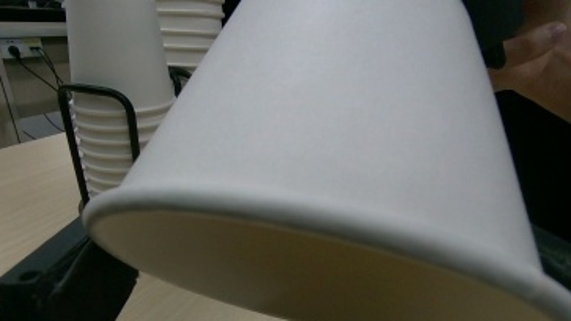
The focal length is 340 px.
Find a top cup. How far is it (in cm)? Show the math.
Position in the image: (115, 43)
Edge pixels: (69, 57), (162, 49)
Size in pixels = √((162 − 69)² + (57 − 49)²) = 93 px
True size ≈ 6.9 cm
Depth = focal length × true size ÷ size in pixels = 340 × 6.9 ÷ 93 = 25.2 cm
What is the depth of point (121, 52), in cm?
25.0
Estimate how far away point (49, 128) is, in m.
1.750
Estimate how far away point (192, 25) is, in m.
0.322
